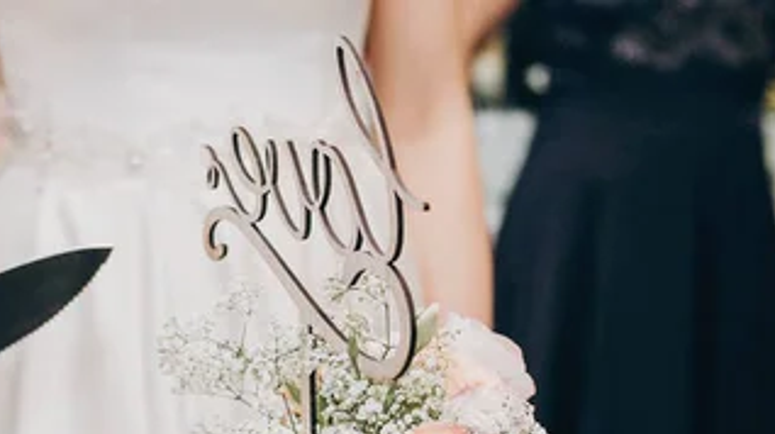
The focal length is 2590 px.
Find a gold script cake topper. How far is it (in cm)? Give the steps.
Position in the image: (313, 215)
Opposite edges: (337, 45), (371, 376)
Apparent span = sqrt((371 - 337)^2 + (376 - 45)^2) = 333 px
Actual span ≈ 16.2 cm
Distance = focal length * actual span / apparent span = 2590 * 16.2 / 333 = 126.0 cm
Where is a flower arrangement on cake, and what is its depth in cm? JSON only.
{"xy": [378, 420], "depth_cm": 124.3}
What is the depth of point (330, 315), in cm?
127.4
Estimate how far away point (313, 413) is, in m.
1.248
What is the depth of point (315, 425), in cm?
125.2
